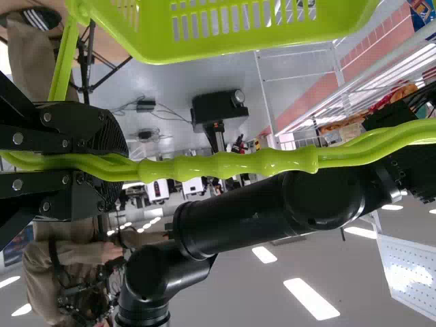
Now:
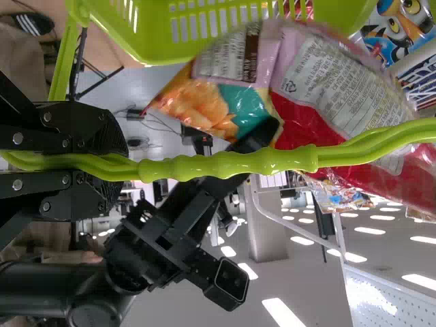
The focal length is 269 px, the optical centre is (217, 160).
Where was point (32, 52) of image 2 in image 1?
[42, 47]
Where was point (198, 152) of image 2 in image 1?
[210, 140]
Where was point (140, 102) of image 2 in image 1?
[149, 93]
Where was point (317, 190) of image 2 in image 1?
hidden
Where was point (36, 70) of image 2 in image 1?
[48, 65]
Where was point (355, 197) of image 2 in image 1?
hidden
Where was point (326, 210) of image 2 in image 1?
hidden
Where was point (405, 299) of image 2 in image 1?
out of view
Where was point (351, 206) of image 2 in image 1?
hidden
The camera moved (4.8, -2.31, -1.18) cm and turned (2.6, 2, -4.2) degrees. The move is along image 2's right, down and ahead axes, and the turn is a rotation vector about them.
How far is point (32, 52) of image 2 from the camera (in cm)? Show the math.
In image 1: (42, 47)
Lens distortion: small
With the camera's turn undone = (42, 47) rotated by (-2.6, -2, 4.2) degrees = (40, 46)
Parallax in x = 40 - 32 = 8 px, too small to triangulate
Depth by eye ~ 123.5 cm
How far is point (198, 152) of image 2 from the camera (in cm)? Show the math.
In image 1: (210, 140)
Lens distortion: small
With the camera's turn undone = (210, 140) rotated by (-2.6, -2, 4.2) degrees = (202, 151)
Parallax in x = 202 - 198 = 4 px, too small to triangulate
Depth by eye ~ 304.6 cm
